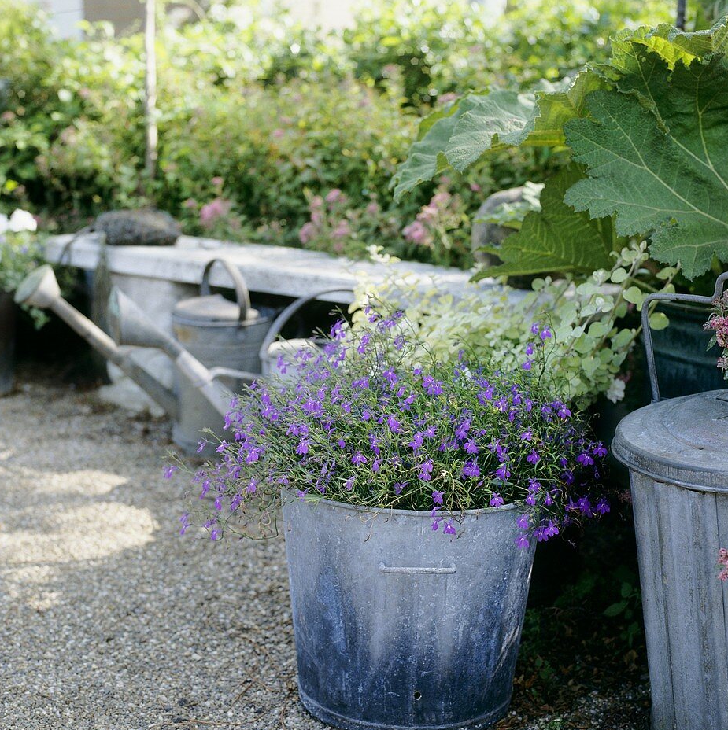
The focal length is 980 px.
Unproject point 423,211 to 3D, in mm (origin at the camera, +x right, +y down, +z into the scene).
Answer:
(269, -700, 4478)

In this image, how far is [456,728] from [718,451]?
859mm

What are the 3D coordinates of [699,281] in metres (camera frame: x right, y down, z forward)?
(0.89, -0.22, 2.59)

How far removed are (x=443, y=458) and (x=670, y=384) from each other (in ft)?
2.58

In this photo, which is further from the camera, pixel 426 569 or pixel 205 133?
pixel 205 133

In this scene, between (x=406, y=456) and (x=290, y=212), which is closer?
(x=406, y=456)

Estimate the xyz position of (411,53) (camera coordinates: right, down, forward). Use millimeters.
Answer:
(280, -1847, 5840)

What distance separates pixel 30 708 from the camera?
231 centimetres

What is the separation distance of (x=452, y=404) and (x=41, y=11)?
20.8 ft

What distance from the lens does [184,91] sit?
6.04 meters

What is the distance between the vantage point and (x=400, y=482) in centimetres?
202

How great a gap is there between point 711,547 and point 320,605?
0.83 meters

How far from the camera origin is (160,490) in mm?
3854

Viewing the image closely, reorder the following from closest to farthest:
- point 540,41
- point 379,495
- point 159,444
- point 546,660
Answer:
point 379,495, point 546,660, point 159,444, point 540,41

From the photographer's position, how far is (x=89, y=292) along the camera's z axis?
5421 millimetres

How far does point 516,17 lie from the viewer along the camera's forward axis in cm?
559

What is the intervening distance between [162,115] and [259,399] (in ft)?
12.2

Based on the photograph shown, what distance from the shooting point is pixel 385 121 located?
4977mm

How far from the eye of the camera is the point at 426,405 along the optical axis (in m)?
2.12

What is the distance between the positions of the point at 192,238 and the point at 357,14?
7.07 feet

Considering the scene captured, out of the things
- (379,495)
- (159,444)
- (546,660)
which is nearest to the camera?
(379,495)

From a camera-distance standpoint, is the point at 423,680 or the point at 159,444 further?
the point at 159,444

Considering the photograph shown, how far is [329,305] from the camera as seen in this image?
4.25 metres
